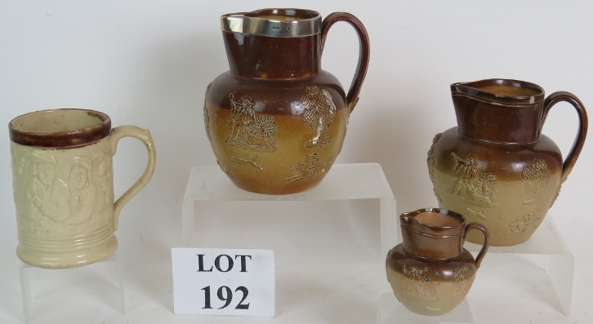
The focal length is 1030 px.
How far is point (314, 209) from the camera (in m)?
1.138
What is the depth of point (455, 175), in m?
0.940
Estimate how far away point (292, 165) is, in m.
0.952
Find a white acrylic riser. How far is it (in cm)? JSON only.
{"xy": [304, 238], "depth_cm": 112.7}
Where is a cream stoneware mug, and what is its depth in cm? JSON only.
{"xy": [69, 185], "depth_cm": 90.1}
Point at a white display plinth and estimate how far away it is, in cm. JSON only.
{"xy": [323, 191], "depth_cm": 100.3}
